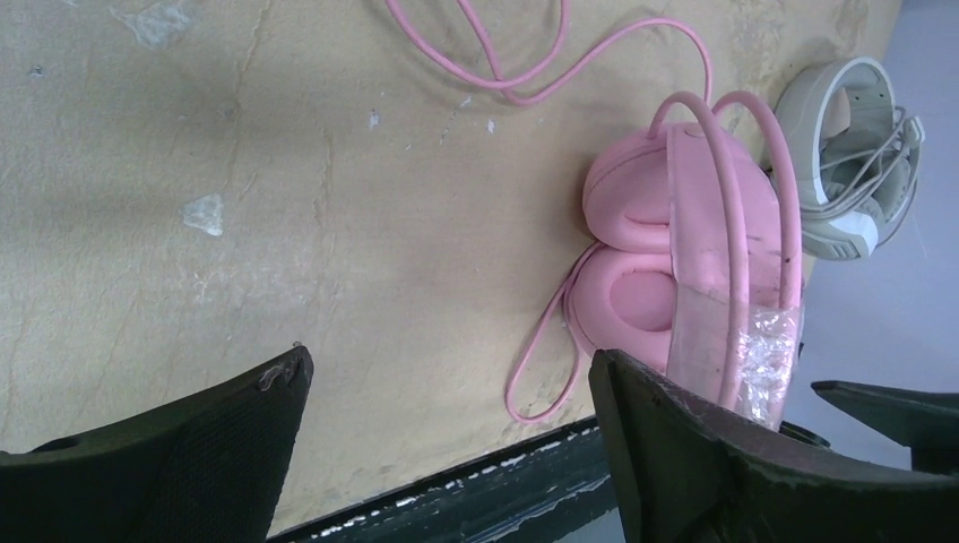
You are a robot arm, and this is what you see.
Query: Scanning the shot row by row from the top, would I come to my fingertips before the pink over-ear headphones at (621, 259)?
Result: No.
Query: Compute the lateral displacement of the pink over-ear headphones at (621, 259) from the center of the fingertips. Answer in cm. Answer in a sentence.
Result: The horizontal offset in the image from the tool tip to the pink over-ear headphones at (621, 259) is 10.2 cm right.
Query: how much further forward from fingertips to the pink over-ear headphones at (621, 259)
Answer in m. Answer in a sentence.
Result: To be level with the pink over-ear headphones at (621, 259), the gripper must still advance 0.157 m.
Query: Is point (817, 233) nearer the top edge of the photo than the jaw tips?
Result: Yes.
